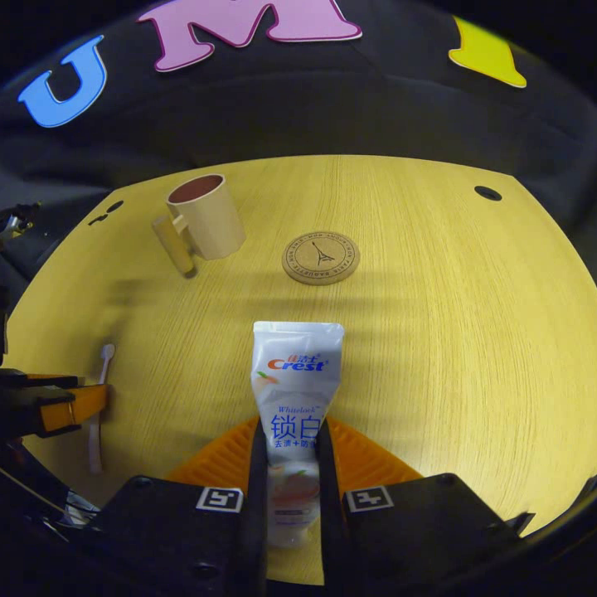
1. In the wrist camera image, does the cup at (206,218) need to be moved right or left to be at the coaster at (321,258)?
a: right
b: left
a
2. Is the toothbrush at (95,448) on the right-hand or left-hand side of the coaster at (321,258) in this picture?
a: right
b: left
b
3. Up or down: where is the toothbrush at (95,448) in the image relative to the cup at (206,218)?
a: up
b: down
b
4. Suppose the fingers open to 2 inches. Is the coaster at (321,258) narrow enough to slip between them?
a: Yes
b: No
b
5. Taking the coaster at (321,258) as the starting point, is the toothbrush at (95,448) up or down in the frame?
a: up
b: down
b
